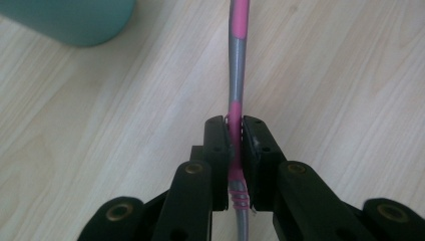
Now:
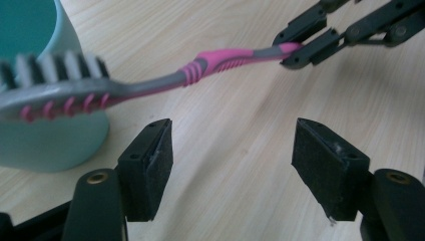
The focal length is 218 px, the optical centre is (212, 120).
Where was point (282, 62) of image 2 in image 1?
moved
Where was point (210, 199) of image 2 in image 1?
[257, 62]
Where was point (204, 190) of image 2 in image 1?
[250, 54]
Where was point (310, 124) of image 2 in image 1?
on the gripper
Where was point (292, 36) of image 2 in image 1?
moved
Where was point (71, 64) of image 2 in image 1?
moved
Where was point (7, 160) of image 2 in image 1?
[40, 11]
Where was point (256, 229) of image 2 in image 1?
[307, 89]
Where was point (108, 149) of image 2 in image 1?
[140, 18]
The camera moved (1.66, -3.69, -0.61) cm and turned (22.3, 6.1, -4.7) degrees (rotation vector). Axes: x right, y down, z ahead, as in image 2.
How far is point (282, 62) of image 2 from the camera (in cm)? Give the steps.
In image 1: it moved, so can't triangulate
Depth ~ 15.5 cm
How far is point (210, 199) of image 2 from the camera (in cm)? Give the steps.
In image 1: (257, 62)
Lens distortion: small
With the camera's turn undone = (257, 62) rotated by (-22.3, -6.1, 4.7) degrees = (233, 151)
Shift in y = 151 - 199 = -48 px
Pixels from centre = 151 - 120 = 31 px
Depth = (focal length * move down - pixels from centre * move ahead) / shift = (218 * (-3.69) - 31 * (-0.61)) / (-48) = (-804.42 - (-18.91)) / (-48) = -785.51 / (-48) = 16.4 cm
